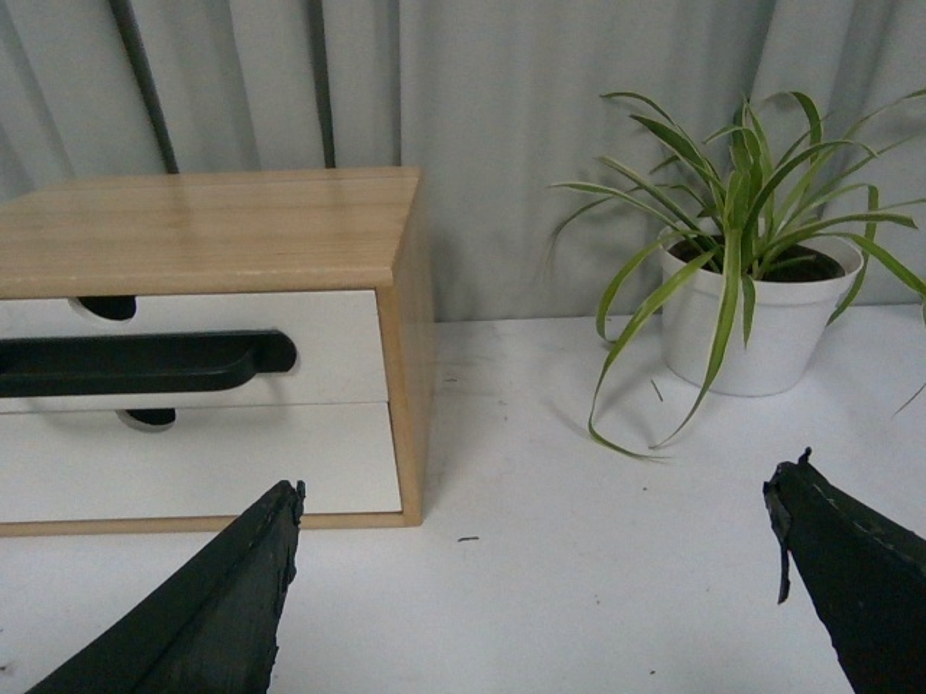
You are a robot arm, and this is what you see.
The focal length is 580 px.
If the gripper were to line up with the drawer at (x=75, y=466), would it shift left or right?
left

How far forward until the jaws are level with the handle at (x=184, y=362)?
Estimated 21.0 cm.

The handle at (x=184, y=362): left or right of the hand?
My answer: left.

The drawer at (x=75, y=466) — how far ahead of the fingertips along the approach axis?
Close to 23.4 cm.

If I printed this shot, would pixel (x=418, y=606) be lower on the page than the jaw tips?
Yes.

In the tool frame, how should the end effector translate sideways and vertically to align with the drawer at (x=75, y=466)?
You'd move 28.4 cm to the left and 20.2 cm down.

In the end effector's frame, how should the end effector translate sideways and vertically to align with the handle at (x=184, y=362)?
In the end effector's frame, pointing the fingers straight at the handle at (x=184, y=362) calls for a shift of 17.1 cm to the left and 10.1 cm down.

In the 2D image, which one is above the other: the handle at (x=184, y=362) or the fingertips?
In the 2D image, the handle at (x=184, y=362) is above the fingertips.

